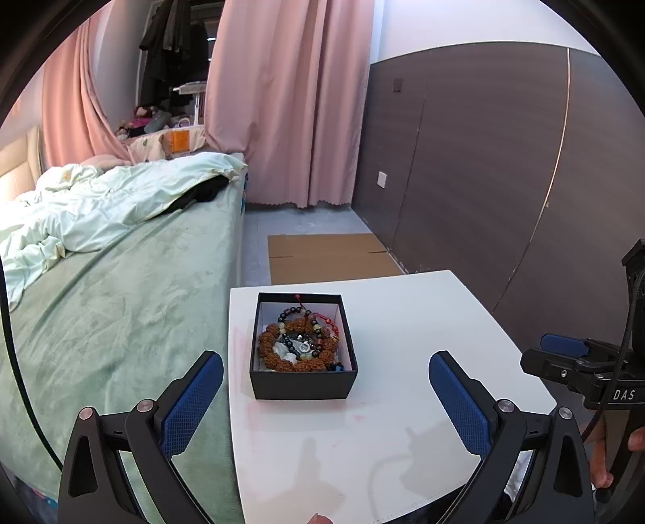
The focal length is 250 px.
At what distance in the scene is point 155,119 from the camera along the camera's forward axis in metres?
1.445

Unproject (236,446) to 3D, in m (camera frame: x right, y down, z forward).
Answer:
(-0.088, 0.166, 0.195)

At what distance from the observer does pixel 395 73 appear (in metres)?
1.023

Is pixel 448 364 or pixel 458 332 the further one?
pixel 458 332

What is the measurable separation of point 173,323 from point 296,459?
251mm

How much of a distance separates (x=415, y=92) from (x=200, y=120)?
54.60 inches

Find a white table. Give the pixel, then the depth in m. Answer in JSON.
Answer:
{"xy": [403, 423], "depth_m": 0.233}

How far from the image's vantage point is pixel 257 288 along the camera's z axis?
39.1 centimetres

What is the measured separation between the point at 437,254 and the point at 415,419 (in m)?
0.903

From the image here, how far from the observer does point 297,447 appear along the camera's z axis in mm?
205

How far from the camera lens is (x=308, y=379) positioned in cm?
22.4

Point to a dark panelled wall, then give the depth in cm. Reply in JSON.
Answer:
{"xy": [504, 181], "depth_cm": 60.8}

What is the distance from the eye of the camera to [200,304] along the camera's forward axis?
35.0 cm

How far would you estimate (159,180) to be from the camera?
67.6 cm

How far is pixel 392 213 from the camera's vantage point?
4.379 ft

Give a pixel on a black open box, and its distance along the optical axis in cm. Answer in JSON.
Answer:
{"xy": [303, 379], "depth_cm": 22.2}

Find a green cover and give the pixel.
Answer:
(101, 306)

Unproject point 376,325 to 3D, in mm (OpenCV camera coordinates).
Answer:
(76, 67, 354)

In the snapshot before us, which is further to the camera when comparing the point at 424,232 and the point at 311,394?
the point at 424,232

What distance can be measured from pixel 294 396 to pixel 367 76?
1.851 meters

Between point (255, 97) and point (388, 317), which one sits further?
point (255, 97)
